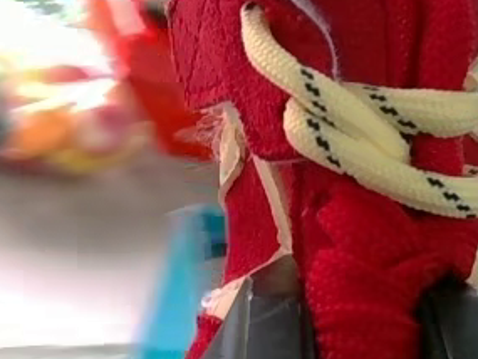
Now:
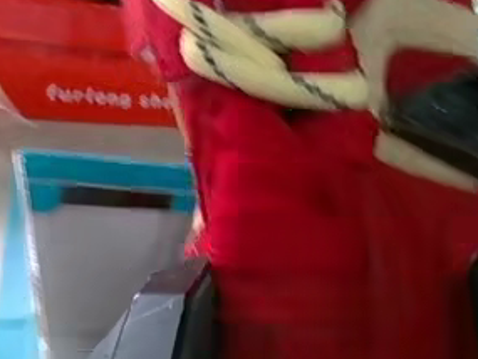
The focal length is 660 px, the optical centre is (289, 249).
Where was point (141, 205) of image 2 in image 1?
hidden
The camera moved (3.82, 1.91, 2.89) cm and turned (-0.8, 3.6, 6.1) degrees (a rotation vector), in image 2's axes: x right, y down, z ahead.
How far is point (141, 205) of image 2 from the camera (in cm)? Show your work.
In image 1: hidden, so can't triangulate
Estimated depth: about 24.5 cm
